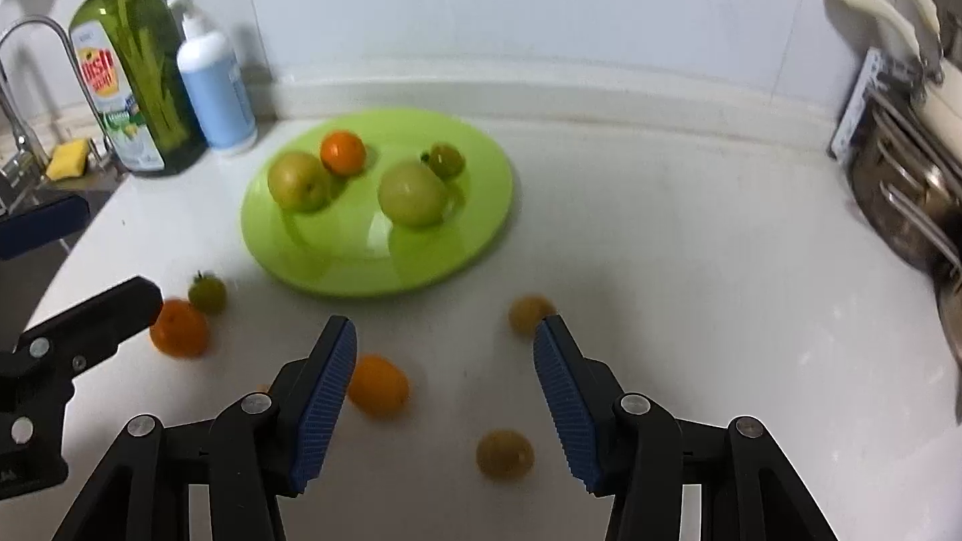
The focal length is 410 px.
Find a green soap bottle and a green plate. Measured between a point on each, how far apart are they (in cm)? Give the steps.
Green soap bottle: at (124, 31), depth ≈ 27.2 cm
Green plate: at (344, 249), depth ≈ 29.6 cm
Difference in the image plane ≈ 29.8 cm
Depth difference = 29.6 - 27.2 = 2.4 cm
Distance = √(difference in the image plane² + depth difference²) = √(29.8² + 2.4²) = 29.9 cm
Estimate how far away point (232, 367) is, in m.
0.232
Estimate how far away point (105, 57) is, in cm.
27.5
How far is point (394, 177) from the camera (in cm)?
28.7
